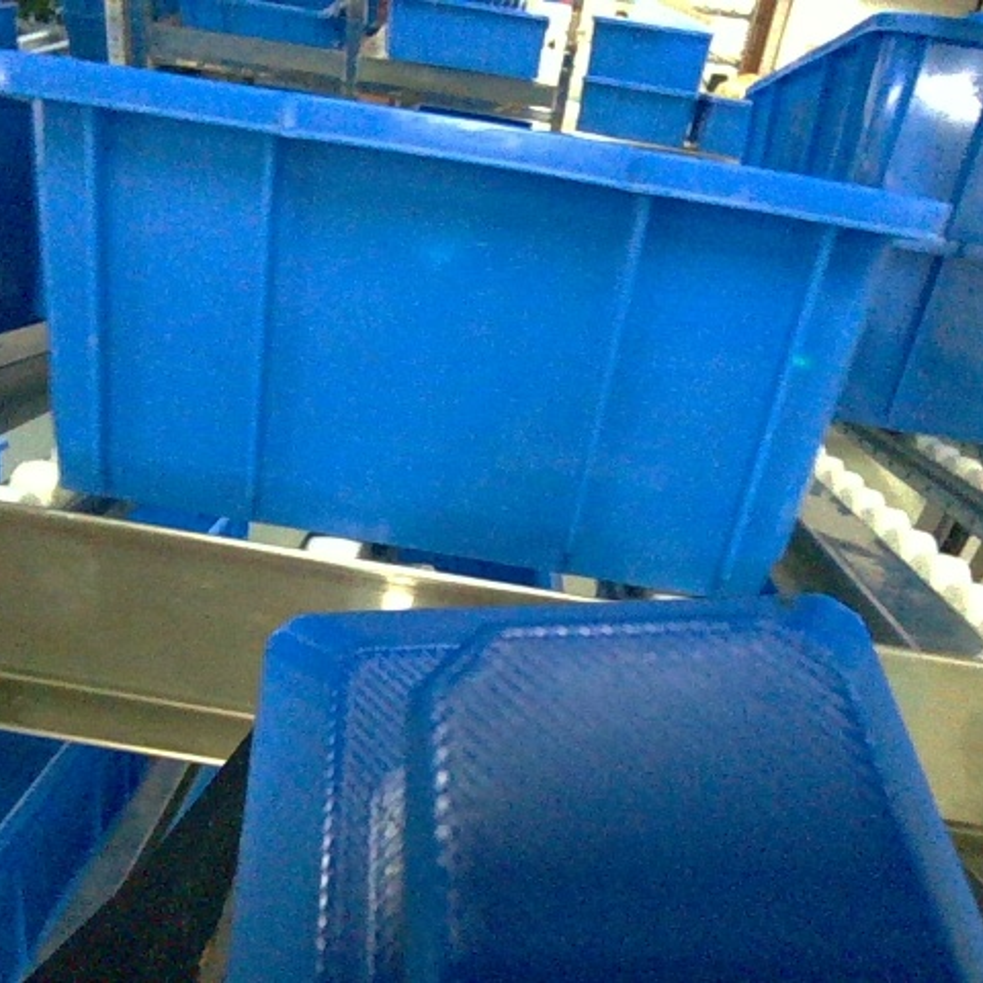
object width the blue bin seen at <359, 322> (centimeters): 16.0
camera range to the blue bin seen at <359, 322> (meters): 0.308
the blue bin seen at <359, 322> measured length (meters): 0.297
